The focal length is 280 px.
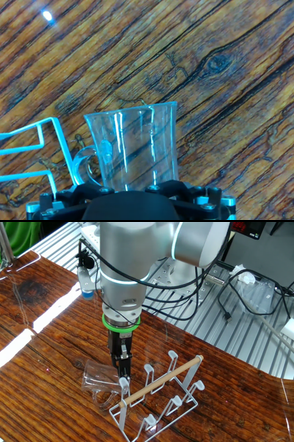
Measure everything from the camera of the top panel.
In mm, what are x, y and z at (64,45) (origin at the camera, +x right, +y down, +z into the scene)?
(-97, -76, 323)

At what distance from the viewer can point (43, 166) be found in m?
0.316

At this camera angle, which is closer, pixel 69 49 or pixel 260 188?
pixel 260 188

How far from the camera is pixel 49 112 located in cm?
32.0

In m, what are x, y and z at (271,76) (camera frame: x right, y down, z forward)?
(0.133, -0.036, 0.306)

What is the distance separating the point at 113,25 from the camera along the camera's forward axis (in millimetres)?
320

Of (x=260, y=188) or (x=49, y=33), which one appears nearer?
(x=260, y=188)

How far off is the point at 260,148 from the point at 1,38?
325 mm

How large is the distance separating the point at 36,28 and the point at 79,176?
7.22 inches

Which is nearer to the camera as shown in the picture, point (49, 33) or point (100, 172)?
point (100, 172)

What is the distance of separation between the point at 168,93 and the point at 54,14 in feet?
0.541

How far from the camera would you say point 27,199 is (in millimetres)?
315

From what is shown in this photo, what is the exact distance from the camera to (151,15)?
0.318 metres

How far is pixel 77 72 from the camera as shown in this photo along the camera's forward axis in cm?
32.0

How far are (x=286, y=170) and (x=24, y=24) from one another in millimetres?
339

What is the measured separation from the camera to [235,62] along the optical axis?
0.309 metres

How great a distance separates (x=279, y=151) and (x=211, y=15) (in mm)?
165

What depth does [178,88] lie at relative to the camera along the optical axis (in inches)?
12.26

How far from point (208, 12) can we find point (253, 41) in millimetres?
59

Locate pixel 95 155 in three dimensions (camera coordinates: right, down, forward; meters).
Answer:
(-0.059, 0.053, 0.313)

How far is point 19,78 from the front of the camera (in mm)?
324
